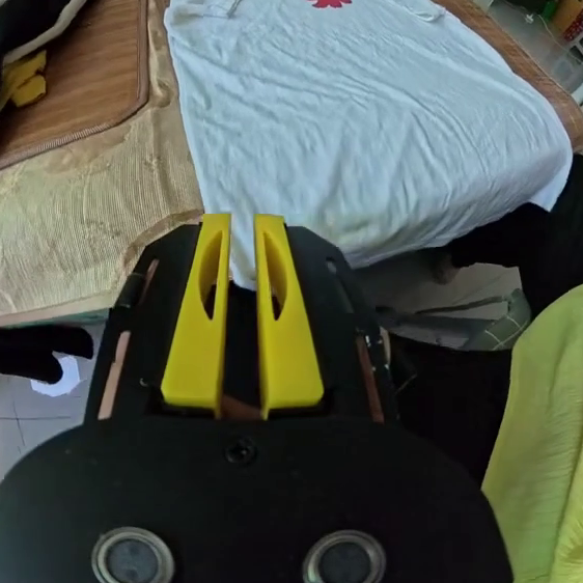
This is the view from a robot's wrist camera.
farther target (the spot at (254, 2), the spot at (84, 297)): The spot at (254, 2).
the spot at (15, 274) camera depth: 20.9 cm.
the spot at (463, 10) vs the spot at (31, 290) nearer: The spot at (31, 290).
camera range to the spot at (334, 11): 36.7 cm.
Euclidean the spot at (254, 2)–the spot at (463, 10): 57.5 cm.
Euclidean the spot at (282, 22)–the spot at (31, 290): 52.6 cm.
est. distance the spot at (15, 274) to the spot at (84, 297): 8.8 cm.
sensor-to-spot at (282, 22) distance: 34.0 cm.
